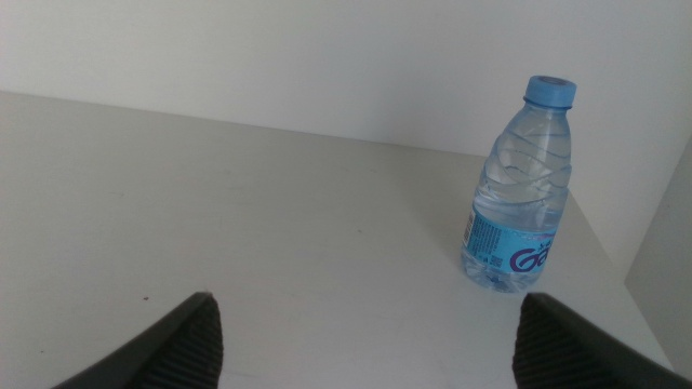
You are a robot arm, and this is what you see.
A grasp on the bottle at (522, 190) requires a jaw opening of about 0.060 meters.
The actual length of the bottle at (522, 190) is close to 0.163 meters.
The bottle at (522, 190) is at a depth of 0.344 meters.
